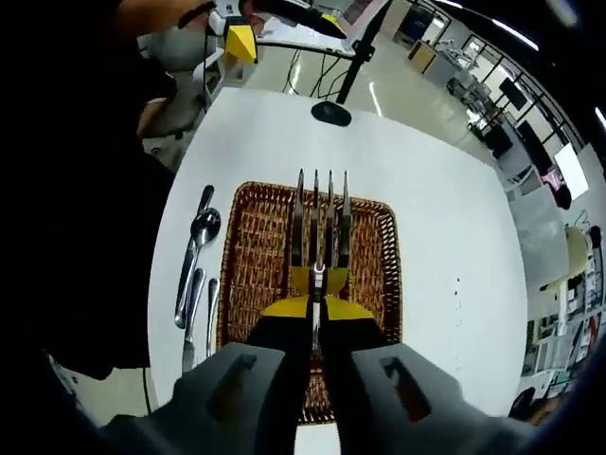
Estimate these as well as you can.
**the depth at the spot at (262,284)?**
It's roughly 26.7 cm from the lens.

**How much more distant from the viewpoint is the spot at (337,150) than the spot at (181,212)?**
13.3 cm more distance.

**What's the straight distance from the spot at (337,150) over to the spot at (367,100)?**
205.0 cm

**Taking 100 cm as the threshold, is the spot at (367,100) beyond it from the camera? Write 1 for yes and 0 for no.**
1

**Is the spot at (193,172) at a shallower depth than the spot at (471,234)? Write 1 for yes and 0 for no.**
1

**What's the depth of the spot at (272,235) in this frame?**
It's 30.2 cm away.

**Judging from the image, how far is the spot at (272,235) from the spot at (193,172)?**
Roughly 19.5 cm.

